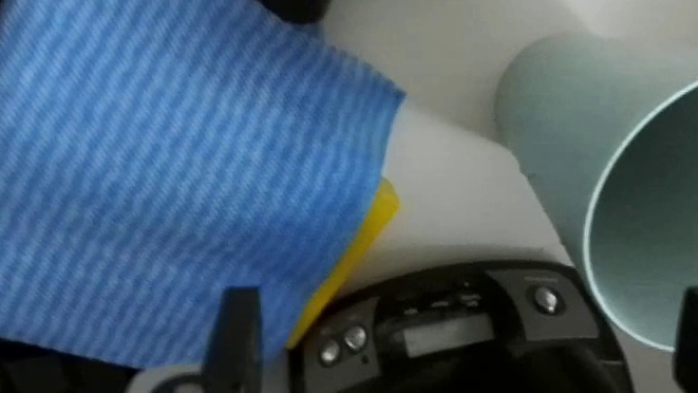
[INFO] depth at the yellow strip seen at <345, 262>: 33 centimeters
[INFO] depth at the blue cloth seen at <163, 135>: 28 centimeters
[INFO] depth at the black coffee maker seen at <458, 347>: 34 centimeters
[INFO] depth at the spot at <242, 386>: 12 centimeters
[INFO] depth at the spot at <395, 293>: 35 centimeters
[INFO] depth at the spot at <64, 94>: 27 centimeters
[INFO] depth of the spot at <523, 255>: 37 centimeters
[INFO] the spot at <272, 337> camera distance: 33 centimeters
